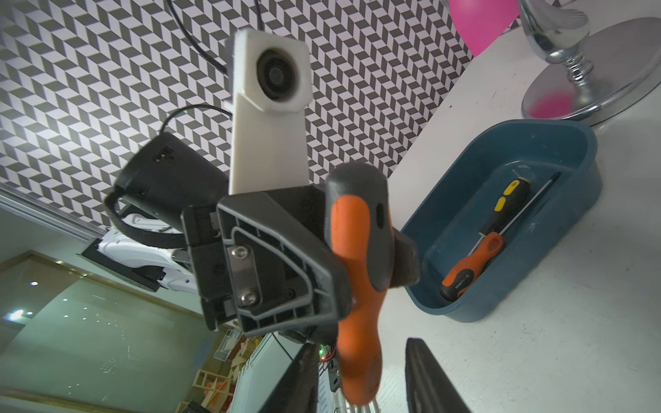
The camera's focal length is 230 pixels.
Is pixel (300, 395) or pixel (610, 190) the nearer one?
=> pixel (300, 395)
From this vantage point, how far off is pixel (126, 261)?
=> 358 mm
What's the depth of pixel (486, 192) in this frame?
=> 338 mm
